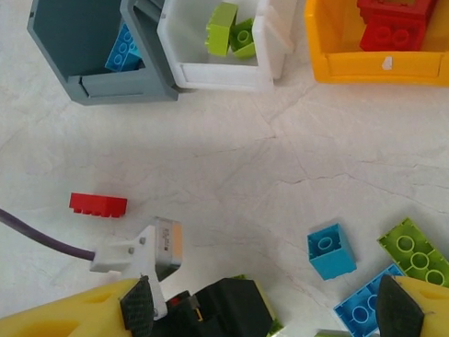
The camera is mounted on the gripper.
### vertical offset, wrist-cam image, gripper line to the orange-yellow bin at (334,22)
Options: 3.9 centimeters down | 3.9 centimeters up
3.9 centimeters up

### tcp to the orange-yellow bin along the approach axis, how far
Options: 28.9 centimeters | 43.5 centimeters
28.9 centimeters

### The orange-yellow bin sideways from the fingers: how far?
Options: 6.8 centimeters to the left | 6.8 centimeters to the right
6.8 centimeters to the right

